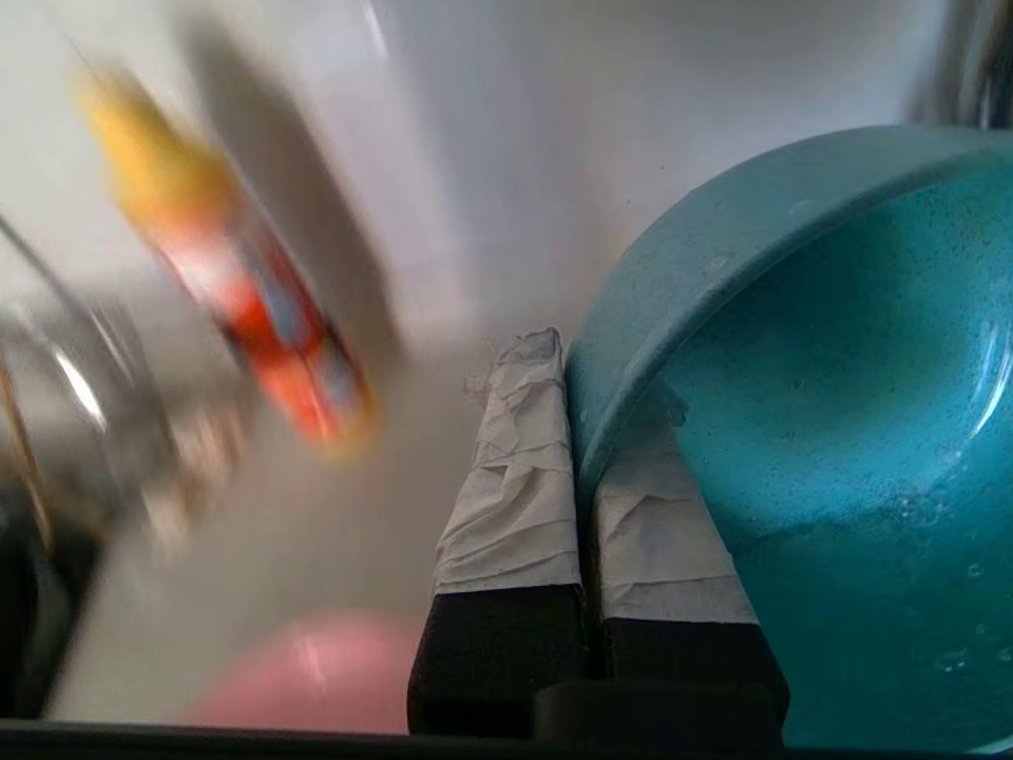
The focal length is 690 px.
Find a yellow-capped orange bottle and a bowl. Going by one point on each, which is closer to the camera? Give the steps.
Yellow-capped orange bottle: pixel (230, 273), depth ≈ 37.1 cm
Bowl: pixel (876, 423), depth ≈ 17.7 cm
Comparison: 17.7 < 37.1
Answer: bowl
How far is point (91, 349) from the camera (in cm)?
52.2
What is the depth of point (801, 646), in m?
0.17
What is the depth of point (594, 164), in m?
0.44
